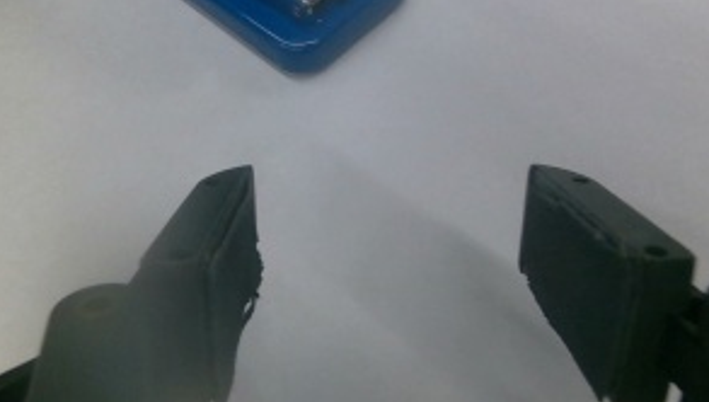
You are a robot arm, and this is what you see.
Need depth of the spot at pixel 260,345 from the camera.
Roughly 12.3 cm.
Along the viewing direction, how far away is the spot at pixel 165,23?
Roughly 16.3 cm.
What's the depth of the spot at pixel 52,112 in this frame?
Roughly 15.3 cm.
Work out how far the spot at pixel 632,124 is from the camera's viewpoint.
Roughly 13.7 cm.
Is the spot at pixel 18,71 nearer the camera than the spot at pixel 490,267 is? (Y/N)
N.
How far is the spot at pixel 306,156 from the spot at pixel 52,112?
Roughly 7.9 cm.
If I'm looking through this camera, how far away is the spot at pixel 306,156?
Roughly 14.1 cm.
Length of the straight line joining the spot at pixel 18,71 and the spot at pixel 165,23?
Roughly 4.8 cm.
